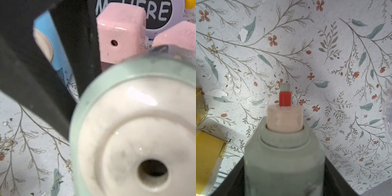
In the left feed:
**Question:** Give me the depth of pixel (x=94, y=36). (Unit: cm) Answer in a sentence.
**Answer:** The z-distance from the camera to pixel (x=94, y=36) is 10.8 centimetres.

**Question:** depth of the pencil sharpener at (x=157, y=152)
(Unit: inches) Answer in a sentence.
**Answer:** Measured from the camera, the pencil sharpener at (x=157, y=152) is 2.4 inches away.

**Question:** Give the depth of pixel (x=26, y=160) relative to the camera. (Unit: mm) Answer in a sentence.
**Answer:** Pixel (x=26, y=160) sits 260 millimetres from the camera.

